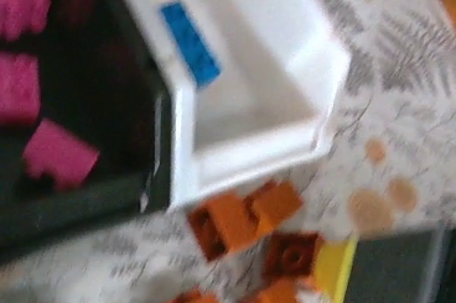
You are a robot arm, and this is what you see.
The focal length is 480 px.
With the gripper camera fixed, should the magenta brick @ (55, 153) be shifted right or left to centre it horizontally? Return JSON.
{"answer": "right"}
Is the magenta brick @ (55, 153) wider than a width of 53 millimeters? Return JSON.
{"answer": false}
